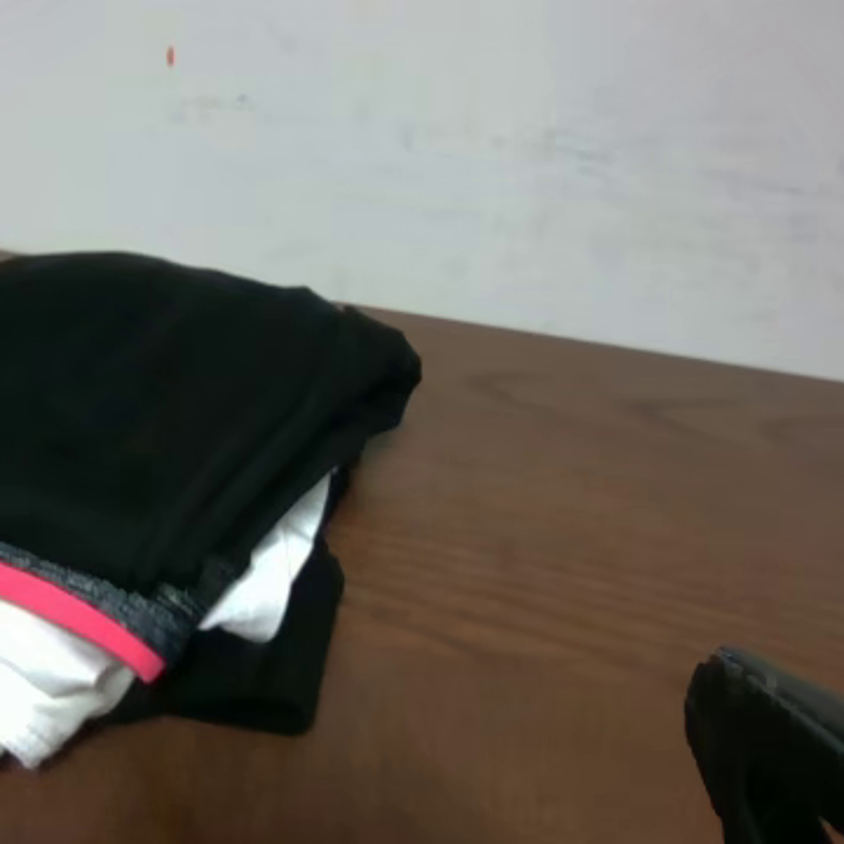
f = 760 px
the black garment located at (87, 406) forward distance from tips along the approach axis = 0.18 m
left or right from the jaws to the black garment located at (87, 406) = left
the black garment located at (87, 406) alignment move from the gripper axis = 0.09 m to the left, then 0.04 m down
